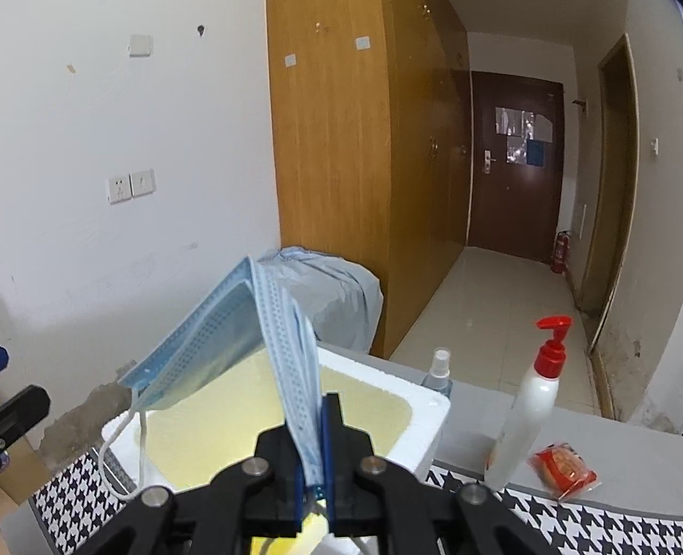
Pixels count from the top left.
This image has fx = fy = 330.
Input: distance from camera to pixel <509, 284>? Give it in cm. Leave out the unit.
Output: 265.6
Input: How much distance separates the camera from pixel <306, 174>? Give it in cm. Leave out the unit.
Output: 145.7
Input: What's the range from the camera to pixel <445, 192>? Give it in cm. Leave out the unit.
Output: 223.7
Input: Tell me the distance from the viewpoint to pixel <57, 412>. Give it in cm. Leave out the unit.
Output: 71.4
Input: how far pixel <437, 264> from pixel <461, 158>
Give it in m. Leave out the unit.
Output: 1.133
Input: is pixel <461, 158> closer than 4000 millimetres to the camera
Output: Yes
